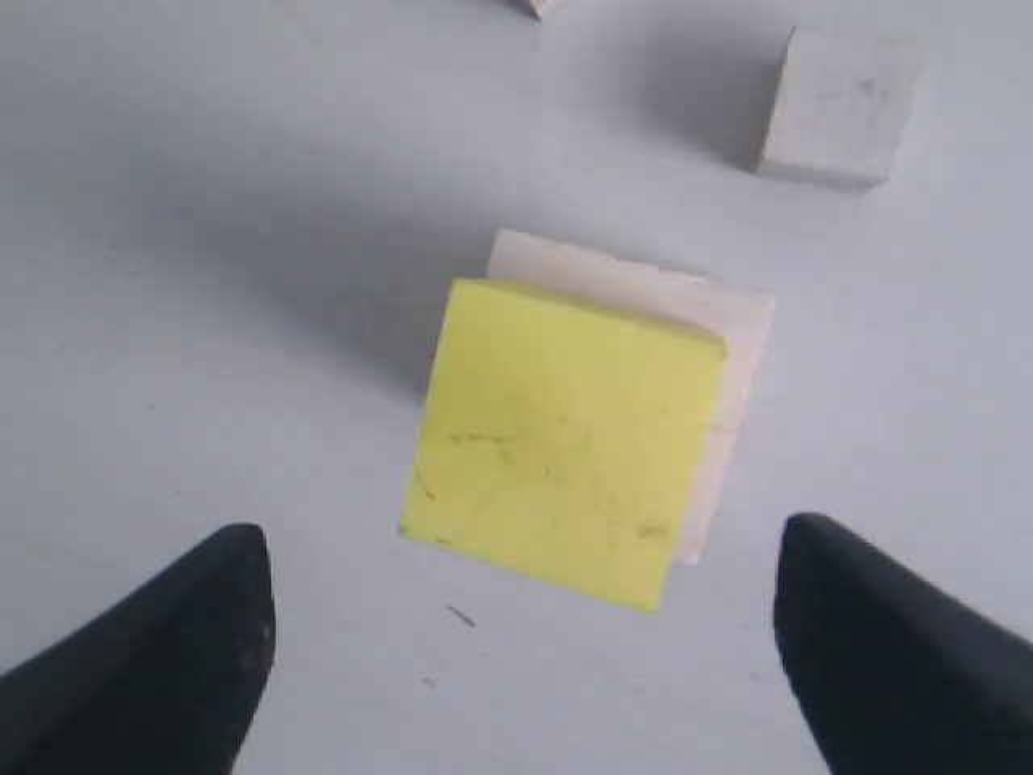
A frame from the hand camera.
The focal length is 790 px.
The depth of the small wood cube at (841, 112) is 0.245 m.
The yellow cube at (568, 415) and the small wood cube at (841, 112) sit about 0.146 m from each other.
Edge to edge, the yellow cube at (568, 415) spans 0.059 m.
